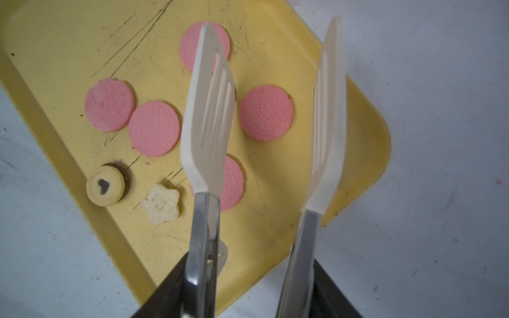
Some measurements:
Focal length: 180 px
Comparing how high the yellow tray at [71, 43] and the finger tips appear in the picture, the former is higher.
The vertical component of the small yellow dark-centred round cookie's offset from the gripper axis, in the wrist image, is 0.4 in up.
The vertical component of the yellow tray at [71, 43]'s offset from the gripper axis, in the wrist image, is 4.1 in up.
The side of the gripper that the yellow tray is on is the left.
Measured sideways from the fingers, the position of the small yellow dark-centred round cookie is 4.5 in to the left.
